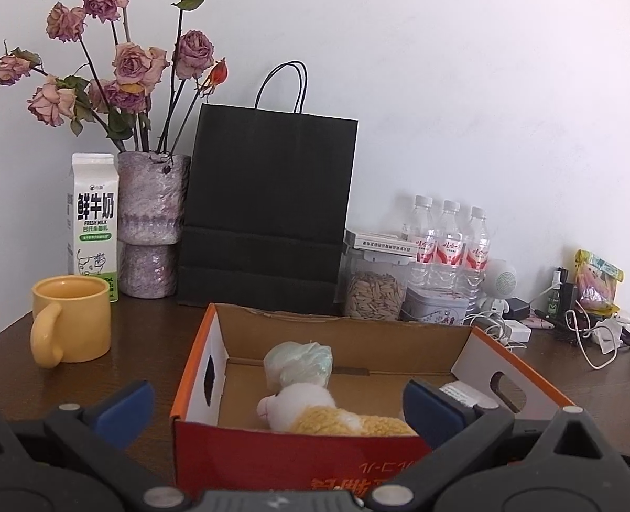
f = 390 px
Q: Depth difference? the point at (578, 209) vs. the pale green wrapped ball located at (299, 362). Measure in centimetres. Format: JSON
A: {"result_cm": 45.6}
Q: Tell me which of the yellow mug located at (72, 319) and the point at (495, 365) is more distant from the lens. Format: JSON
A: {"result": "point at (495, 365)"}
Q: how about the point at (308, 167), is it farther than 100 centimeters from the camera
Format: JSON
A: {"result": false}
Q: Looking at this photo, what's the depth of the point at (387, 314) in centimetres? Format: JSON
A: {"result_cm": 65.8}
Q: Where along the depth axis is the point at (545, 53), counting from the camera in centimetres? Format: JSON
A: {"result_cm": 72.9}
Q: Let me know the depth of the point at (363, 88). Measure in centimetres. Format: JSON
A: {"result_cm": 70.2}
Q: Estimate how far from the lens the point at (481, 221) is. Measure in centimetres. Format: JSON
A: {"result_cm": 74.4}
